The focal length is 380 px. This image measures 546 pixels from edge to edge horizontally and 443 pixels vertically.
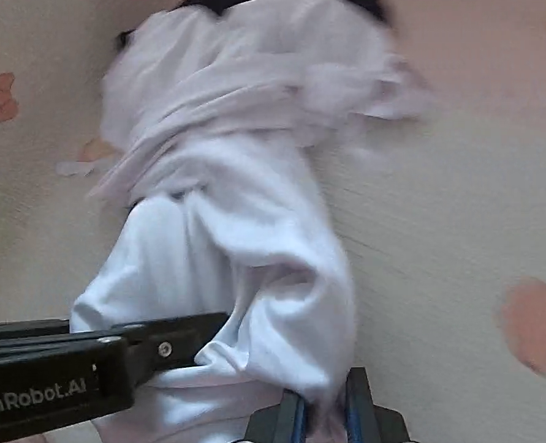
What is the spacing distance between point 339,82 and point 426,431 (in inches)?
10.60

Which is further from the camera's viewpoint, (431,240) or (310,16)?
(310,16)

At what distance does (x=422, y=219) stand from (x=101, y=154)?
345 millimetres

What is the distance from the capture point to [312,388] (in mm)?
105

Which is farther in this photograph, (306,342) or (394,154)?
(394,154)

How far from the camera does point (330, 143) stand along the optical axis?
30.5 cm

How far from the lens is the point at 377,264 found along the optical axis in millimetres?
237

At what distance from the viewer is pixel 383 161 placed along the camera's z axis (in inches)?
11.10

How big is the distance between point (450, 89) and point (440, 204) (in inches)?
5.46

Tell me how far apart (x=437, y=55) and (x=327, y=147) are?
0.568 feet

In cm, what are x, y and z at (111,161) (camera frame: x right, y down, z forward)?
(-17.6, -7.1, 38.4)

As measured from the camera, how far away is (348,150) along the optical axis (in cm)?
29.6

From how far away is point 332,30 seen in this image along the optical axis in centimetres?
32.2

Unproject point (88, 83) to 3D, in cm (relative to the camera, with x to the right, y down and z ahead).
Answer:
(-25.7, -20.0, 45.8)

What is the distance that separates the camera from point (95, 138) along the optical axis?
429 mm

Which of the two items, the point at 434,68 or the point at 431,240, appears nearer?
the point at 431,240

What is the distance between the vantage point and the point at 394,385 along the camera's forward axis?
0.191m
